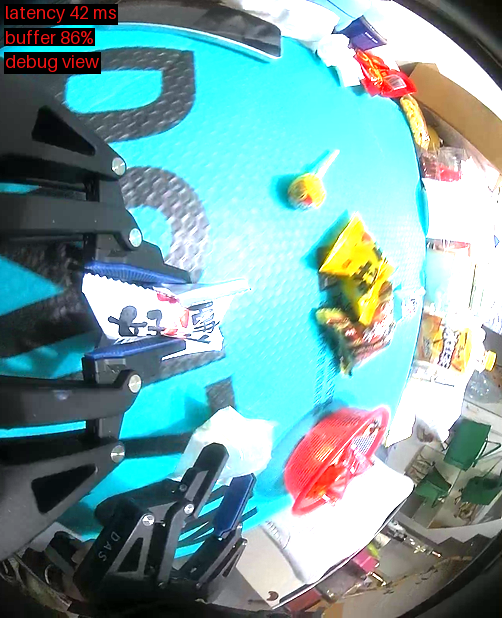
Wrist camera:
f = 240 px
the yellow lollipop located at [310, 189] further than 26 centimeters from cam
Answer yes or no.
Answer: no
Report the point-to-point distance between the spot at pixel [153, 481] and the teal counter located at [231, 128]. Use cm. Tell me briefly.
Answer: Around 27.3 centimeters, point to point.
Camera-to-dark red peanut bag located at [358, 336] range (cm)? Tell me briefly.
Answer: Close to 17.9 centimeters.
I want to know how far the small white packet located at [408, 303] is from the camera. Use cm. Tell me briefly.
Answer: Its depth is about 23.5 centimeters.
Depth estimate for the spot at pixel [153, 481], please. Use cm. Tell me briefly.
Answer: 15.3 centimeters.
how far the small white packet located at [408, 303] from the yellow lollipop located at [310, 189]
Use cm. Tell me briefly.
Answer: I get 20.2 centimeters.
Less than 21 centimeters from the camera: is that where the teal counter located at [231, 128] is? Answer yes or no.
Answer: yes
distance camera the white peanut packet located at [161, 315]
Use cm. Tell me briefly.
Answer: Its depth is about 9.4 centimeters.
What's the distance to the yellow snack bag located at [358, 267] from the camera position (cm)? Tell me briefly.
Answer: It's roughly 16.6 centimeters from the lens.
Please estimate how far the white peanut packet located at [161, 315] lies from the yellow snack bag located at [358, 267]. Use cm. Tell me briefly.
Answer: The distance is about 14.7 centimeters.
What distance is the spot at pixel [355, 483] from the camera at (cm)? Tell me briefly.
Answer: Roughly 49.3 centimeters.
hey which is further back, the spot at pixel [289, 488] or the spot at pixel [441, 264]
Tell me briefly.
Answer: That's the spot at pixel [441, 264].
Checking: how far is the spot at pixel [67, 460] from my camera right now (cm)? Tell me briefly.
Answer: It's 4.2 centimeters away.
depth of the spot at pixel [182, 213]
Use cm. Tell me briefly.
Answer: Roughly 12.1 centimeters.
